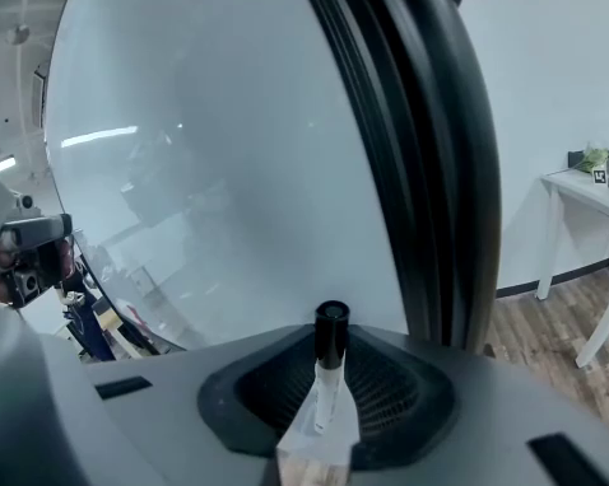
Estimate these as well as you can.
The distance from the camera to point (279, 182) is 0.089 m.
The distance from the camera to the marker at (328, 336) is 0.101 m.
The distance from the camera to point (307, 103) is 0.065 m.
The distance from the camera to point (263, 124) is 0.078 m.
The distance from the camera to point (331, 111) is 0.063 m.
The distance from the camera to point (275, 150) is 0.082 m.
